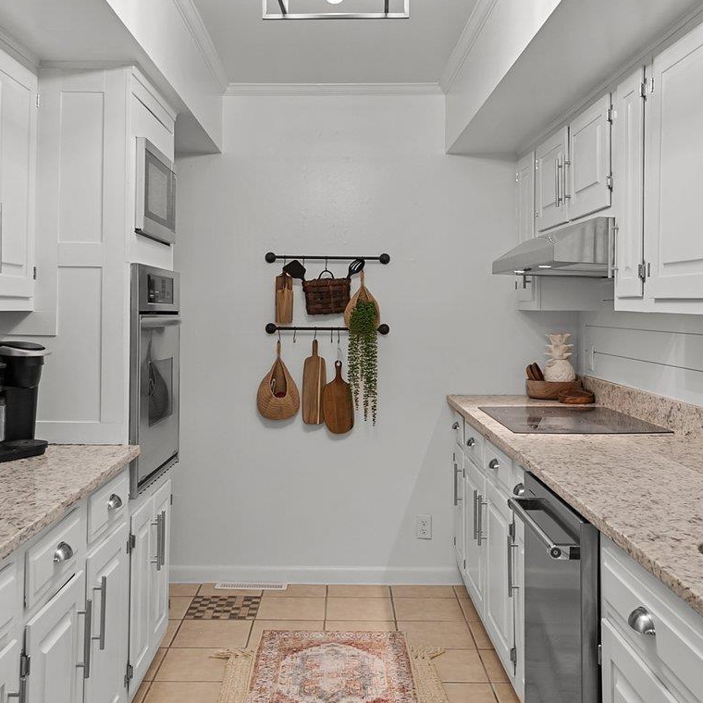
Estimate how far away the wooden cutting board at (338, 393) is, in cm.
410.2
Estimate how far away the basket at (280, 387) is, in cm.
409.5
